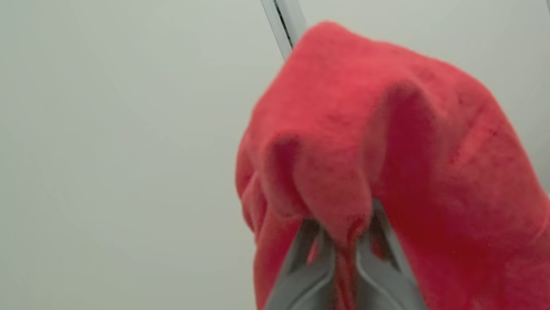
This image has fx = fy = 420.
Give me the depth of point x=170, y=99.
66.7 centimetres.
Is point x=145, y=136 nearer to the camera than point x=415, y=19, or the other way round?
Point x=145, y=136.
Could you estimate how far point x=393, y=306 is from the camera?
6.7 centimetres.
